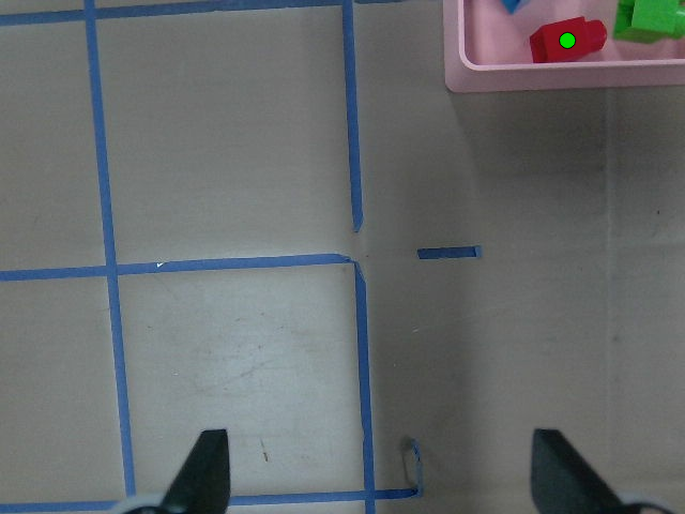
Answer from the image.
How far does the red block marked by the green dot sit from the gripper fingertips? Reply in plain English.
Straight-line range from the fingertips to the red block marked by the green dot: 0.408 m.
